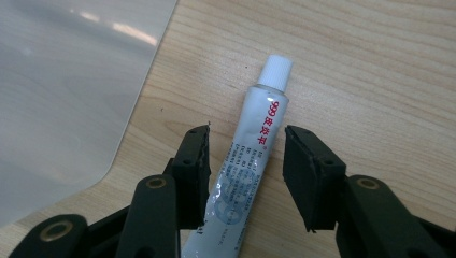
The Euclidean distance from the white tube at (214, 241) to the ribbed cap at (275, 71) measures 89 millimeters.
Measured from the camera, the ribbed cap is 115 millimeters away.
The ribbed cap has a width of 13 millimeters.
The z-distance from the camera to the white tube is 116 millimeters.
